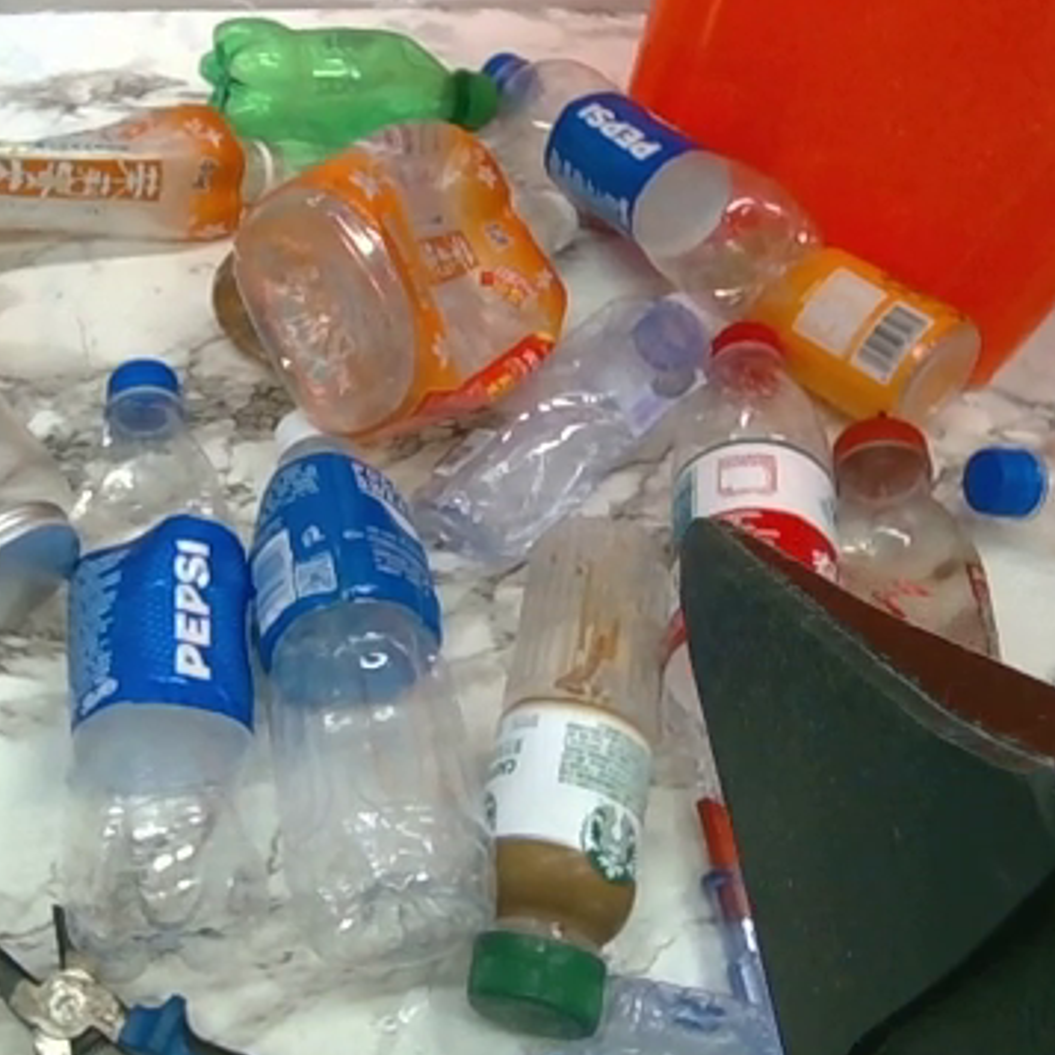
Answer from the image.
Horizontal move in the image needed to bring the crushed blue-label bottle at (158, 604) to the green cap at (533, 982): right.
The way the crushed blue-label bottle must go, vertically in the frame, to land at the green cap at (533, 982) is down.
